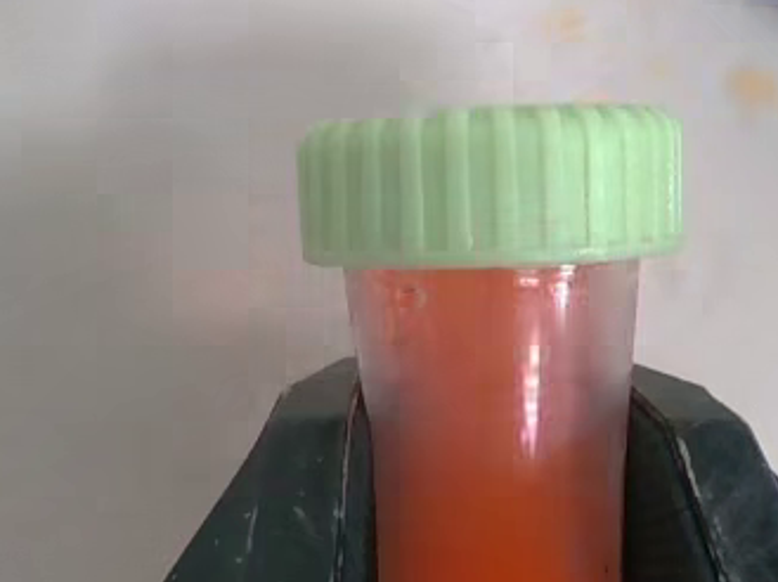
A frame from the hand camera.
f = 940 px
1. What is the longest dimension of the green cap?
About 0.033 m.
2. What's the depth to the red test tube?
The depth is 0.077 m.
3. need width of the green cap
0.013 m or so.
4. Give an estimate of the distance between the green cap and the red test tube.
It's about 0.027 m.
5. what depth is the green cap at
Roughly 0.073 m.
